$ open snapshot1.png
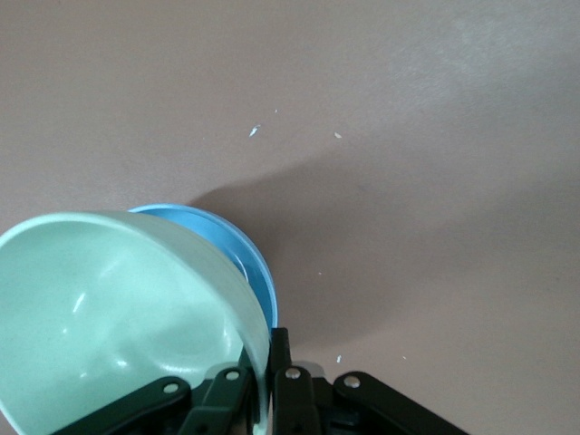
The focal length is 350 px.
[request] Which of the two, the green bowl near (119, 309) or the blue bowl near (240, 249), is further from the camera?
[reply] blue bowl
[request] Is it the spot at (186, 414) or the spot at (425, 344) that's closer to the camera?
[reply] spot at (186, 414)
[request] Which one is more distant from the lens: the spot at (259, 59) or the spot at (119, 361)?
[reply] spot at (259, 59)
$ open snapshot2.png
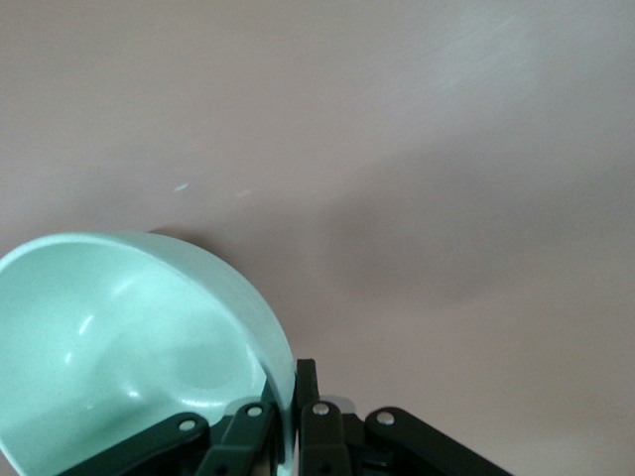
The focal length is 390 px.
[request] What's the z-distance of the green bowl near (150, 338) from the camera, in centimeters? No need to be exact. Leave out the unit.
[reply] 18
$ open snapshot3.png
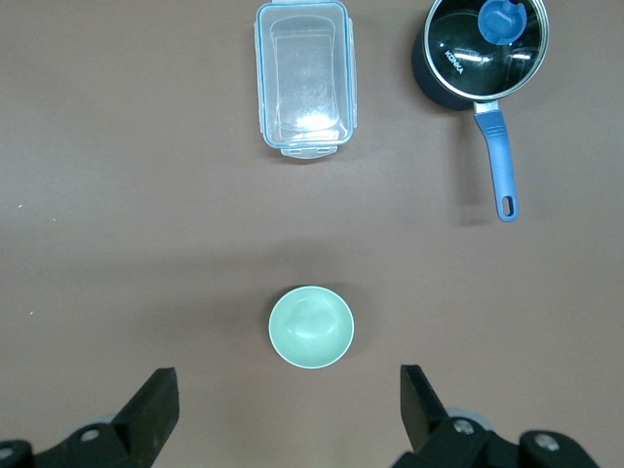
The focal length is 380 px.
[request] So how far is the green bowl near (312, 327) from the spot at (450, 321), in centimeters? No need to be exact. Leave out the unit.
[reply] 24
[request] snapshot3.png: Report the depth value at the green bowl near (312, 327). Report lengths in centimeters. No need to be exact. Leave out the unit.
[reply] 63
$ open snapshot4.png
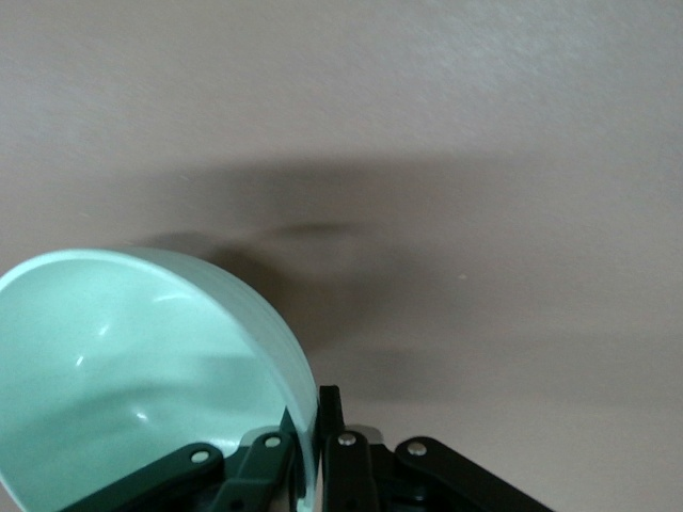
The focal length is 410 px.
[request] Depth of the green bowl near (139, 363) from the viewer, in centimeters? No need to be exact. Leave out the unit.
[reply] 17
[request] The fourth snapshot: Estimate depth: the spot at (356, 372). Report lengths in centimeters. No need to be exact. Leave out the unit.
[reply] 19
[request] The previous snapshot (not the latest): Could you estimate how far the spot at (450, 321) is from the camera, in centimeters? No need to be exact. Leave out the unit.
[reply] 64
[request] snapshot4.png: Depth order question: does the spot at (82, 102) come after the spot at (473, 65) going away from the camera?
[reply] yes
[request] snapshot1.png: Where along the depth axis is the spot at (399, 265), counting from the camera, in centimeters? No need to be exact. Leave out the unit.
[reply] 25
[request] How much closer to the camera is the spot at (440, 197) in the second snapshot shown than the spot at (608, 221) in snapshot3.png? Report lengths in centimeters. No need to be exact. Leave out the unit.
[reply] 30
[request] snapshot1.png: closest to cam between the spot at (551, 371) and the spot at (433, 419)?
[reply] spot at (433, 419)
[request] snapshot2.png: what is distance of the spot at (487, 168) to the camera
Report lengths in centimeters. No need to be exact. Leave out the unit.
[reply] 31
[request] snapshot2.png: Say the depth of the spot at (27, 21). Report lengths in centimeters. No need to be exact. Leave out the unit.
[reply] 32
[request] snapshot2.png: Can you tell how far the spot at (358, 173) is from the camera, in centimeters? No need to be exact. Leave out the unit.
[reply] 32
